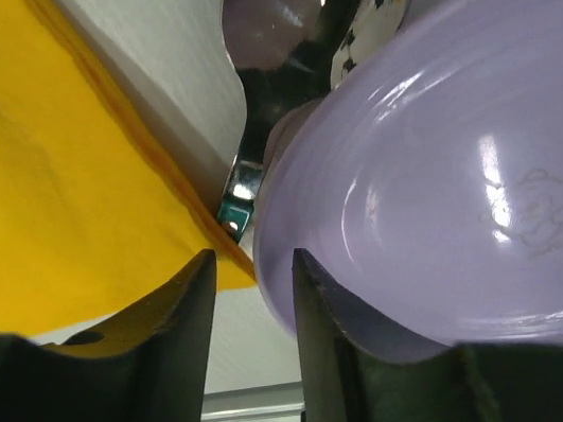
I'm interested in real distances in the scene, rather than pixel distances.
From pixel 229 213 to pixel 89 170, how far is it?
0.169 feet

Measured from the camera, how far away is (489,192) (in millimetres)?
141

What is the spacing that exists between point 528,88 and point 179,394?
113mm

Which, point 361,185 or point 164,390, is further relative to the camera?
point 361,185

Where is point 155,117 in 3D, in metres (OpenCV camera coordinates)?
(-0.040, -0.030, 0.129)

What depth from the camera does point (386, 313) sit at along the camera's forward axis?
0.621 ft

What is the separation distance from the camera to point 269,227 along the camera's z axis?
0.130 m

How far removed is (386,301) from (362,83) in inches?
4.44

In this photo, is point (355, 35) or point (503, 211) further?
point (503, 211)

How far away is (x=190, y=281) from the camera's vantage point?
0.108 m

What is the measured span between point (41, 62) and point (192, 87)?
4.3 centimetres

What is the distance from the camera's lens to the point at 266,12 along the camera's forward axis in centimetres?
9.9

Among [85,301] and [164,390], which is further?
[85,301]

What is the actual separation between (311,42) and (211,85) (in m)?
0.033

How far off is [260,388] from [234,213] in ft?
0.570

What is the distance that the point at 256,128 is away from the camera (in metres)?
0.128

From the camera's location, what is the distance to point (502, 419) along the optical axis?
3.1 centimetres

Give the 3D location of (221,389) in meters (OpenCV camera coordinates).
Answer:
(-0.041, 0.121, 0.282)

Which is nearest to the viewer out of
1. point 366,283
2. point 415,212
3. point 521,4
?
point 521,4

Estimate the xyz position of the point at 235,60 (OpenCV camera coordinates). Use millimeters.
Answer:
(-13, -41, 112)

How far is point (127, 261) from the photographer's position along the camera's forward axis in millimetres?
178

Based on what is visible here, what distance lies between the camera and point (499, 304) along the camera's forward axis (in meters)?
0.190

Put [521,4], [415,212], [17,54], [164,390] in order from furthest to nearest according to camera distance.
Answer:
[415,212], [17,54], [521,4], [164,390]
